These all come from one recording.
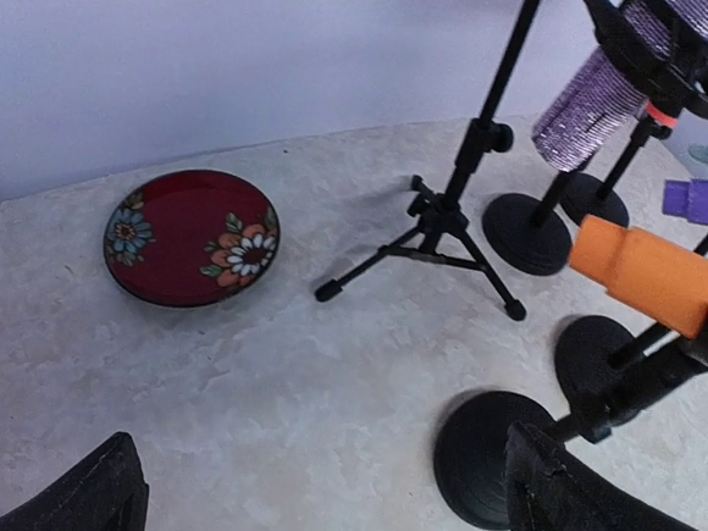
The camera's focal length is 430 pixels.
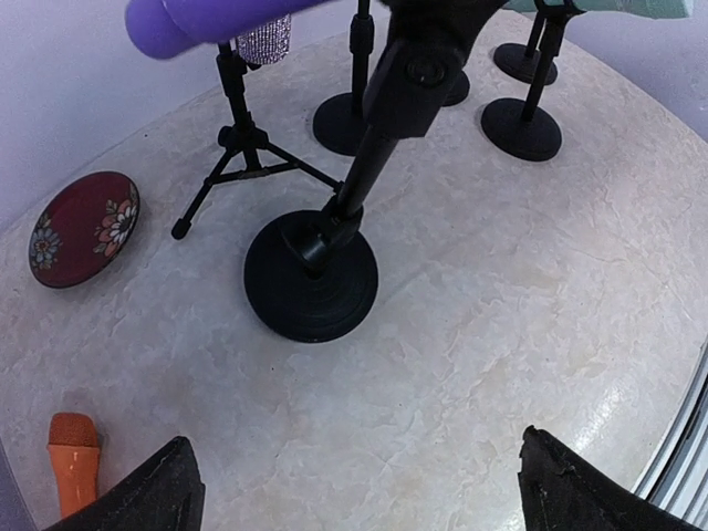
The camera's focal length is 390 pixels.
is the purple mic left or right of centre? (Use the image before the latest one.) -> Right.
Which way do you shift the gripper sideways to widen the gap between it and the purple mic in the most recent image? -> Right.
